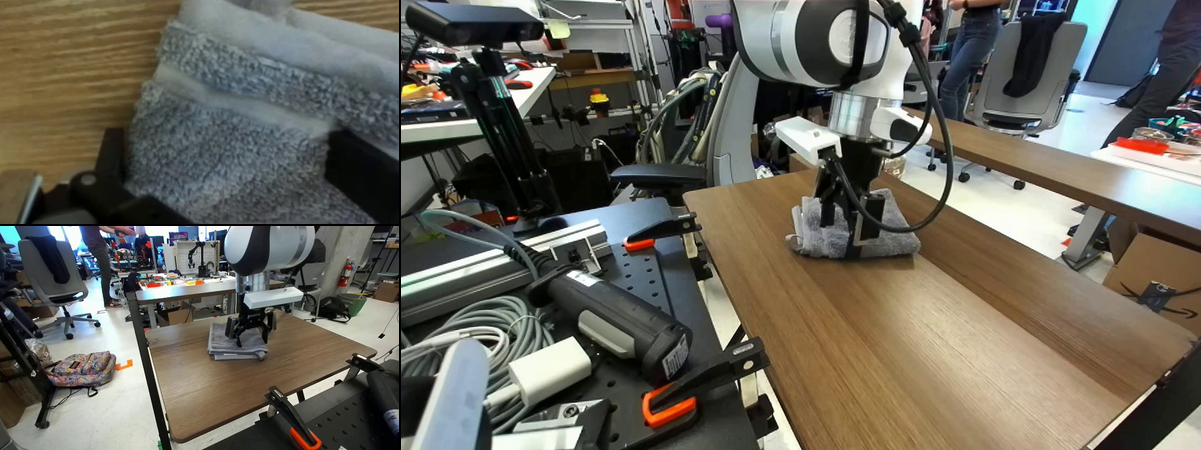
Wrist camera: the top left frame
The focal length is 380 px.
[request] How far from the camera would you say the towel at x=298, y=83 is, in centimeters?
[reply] 14.9
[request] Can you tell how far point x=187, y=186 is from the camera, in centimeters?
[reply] 15.8
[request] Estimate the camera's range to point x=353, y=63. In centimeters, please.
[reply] 14.9
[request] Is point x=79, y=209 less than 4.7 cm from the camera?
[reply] No
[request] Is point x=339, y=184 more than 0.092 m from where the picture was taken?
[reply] Yes
